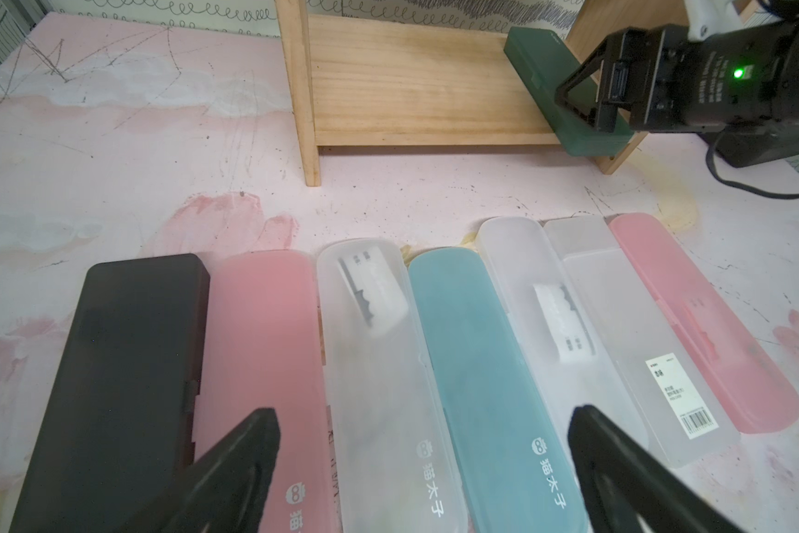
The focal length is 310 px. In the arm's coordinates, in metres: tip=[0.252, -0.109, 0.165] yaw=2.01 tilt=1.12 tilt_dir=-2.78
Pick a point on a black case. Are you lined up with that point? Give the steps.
Black case: at (131, 362)
Going straight down, the gripper lands at: (390, 461)
Error right in the picture ≈ -0.167 m
Error up in the picture ≈ 0.046 m
Picture right, in the arm's axes = (cos(yaw), sin(yaw)) = (cos(2.01), sin(2.01)) = (-0.425, 0.905)
Picture up, in the arm's axes = (-sin(yaw), cos(yaw)) = (-0.905, -0.425)
Move = error right × picture right + error up × picture up = -0.167 × (-0.425, 0.905) + 0.046 × (-0.905, -0.425) = (0.029, -0.171) m
Target = tip + move = (0.252, -0.109) + (0.029, -0.171) = (0.281, -0.280) m
Length of the move = √(0.029² + (-0.171)²) = 0.173 m
Lined up (within 0.02 m)? 0.173 ≥ 0.02, so no
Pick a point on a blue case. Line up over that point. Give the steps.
Blue case: at (472, 362)
Going straight down, the gripper lands at: (390, 461)
Error right in the picture ≈ 0.060 m
Error up in the picture ≈ 0.062 m
Picture right, in the arm's axes = (cos(yaw), sin(yaw)) = (cos(2.01), sin(2.01)) = (-0.425, 0.905)
Picture up, in the arm's axes = (-sin(yaw), cos(yaw)) = (-0.905, -0.425)
Move = error right × picture right + error up × picture up = 0.060 × (-0.425, 0.905) + 0.062 × (-0.905, -0.425) = (-0.082, 0.028) m
Target = tip + move = (0.252, -0.109) + (-0.082, 0.028) = (0.170, -0.081) m
Length of the move = √((-0.082)² + 0.028²) = 0.087 m
Lined up before the move (within 0.02 m)? 0.087 ≥ 0.02, so no
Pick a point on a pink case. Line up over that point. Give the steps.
Pink case: at (261, 338)
Going straight down, the gripper lands at: (390, 461)
Error right in the picture ≈ -0.098 m
Error up in the picture ≈ 0.069 m
Picture right, in the arm's axes = (cos(yaw), sin(yaw)) = (cos(2.01), sin(2.01)) = (-0.425, 0.905)
Picture up, in the arm's axes = (-sin(yaw), cos(yaw)) = (-0.905, -0.425)
Move = error right × picture right + error up × picture up = -0.098 × (-0.425, 0.905) + 0.069 × (-0.905, -0.425) = (-0.021, -0.118) m
Target = tip + move = (0.252, -0.109) + (-0.021, -0.118) = (0.231, -0.227) m
Length of the move = √((-0.021)² + (-0.118)²) = 0.120 m
Lined up before the move (within 0.02 m)? 0.120 ≥ 0.02, so no
